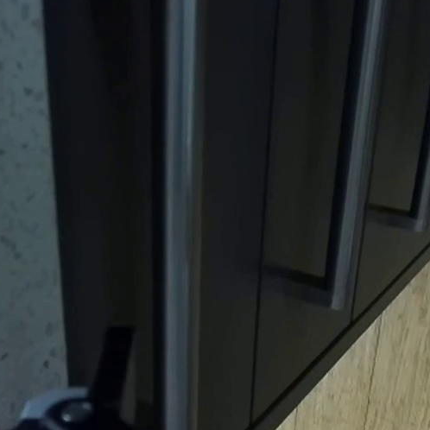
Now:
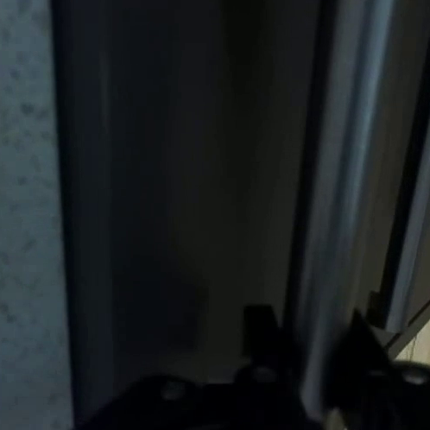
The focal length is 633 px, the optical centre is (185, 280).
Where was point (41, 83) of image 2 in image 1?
[38, 72]
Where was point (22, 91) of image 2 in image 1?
[24, 77]
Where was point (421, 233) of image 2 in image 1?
[355, 220]
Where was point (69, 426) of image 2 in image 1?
[62, 355]
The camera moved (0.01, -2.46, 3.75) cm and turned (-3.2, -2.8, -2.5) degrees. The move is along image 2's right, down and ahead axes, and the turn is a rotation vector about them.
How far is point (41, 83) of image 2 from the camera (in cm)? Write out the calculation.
Match in image 1: (38, 72)
Lens distortion: small
With the camera's turn undone = (38, 72) rotated by (3.2, 2.8, 2.5) degrees = (78, 29)
Parallax in y = 29 − 83 = -54 px
Pixels from centre = 29 − 280 = -251 px
Depth = (focal length × move down − pixels from centre × move ahead) / parallax = (633 × (-2.46) − (-251) × 3.75) / (-54) = (-1557.18 − (-941.25)) / (-54) = -615.93 / (-54) = 11.4 cm
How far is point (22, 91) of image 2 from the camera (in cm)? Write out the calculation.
Match in image 1: (24, 77)
Lens distortion: small
With the camera's turn undone = (24, 77) rotated by (3.2, 2.8, 2.5) degrees = (64, 33)
Parallax in y = 33 − 91 = -58 px
Pixels from centre = 33 − 280 = -247 px
Depth = (focal length × move down − pixels from centre × move ahead) / parallax = (633 × (-2.46) − (-247) × 3.75) / (-58) = (-1557.18 − (-926.25)) / (-58) = -630.93 / (-58) = 10.9 cm
